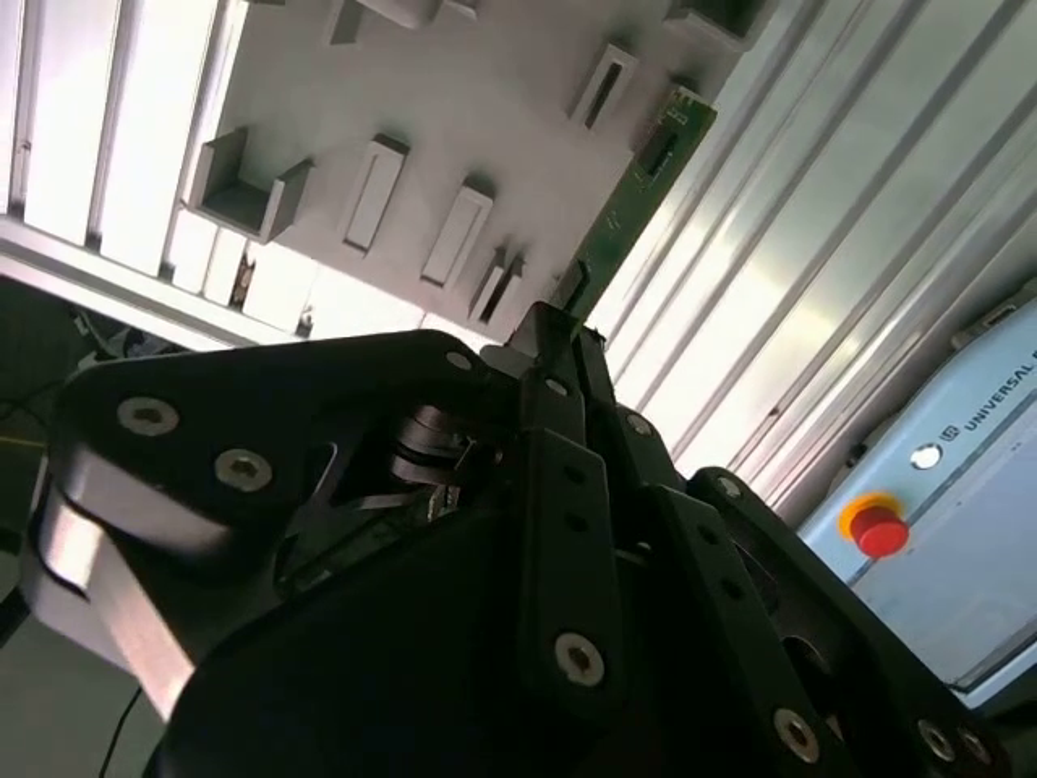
### Could you tell me the width of the red round button (cm)?
Approx. 2.7 cm.

### How far back from the lens is the red round button (cm)?
Approx. 36.3 cm.

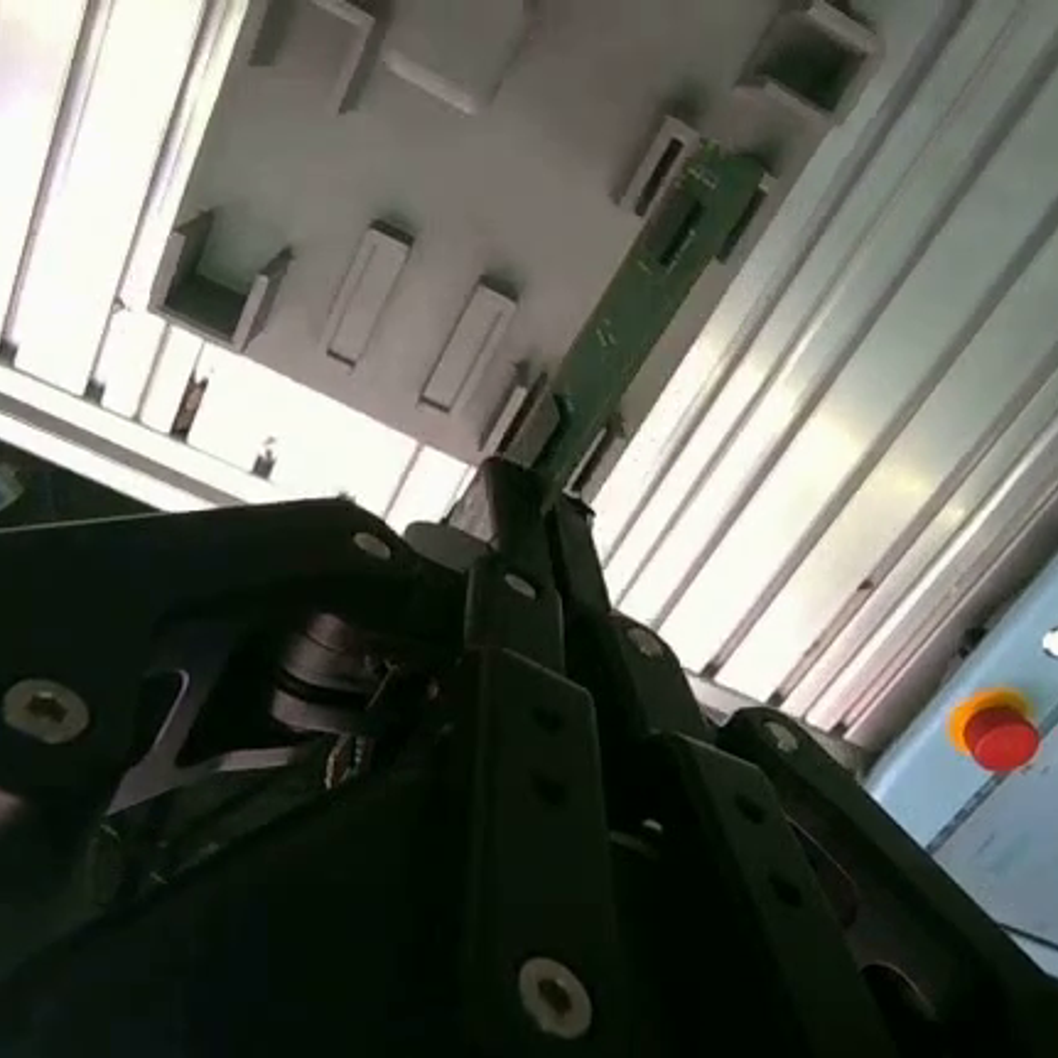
### How far back from the lens is the red round button (cm)?
Approx. 42.6 cm.

